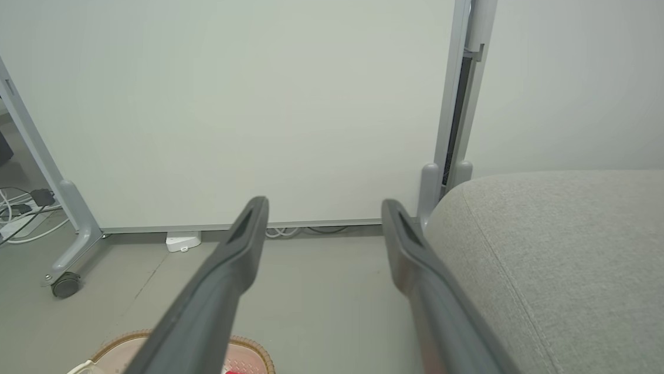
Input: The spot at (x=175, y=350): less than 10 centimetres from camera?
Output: Yep
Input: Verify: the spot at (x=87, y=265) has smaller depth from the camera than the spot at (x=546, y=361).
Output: Nope
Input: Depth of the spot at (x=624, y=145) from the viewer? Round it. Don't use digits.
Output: Sixty-seven centimetres
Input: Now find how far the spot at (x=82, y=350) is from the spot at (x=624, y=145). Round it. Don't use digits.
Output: One hundred thirty-one centimetres
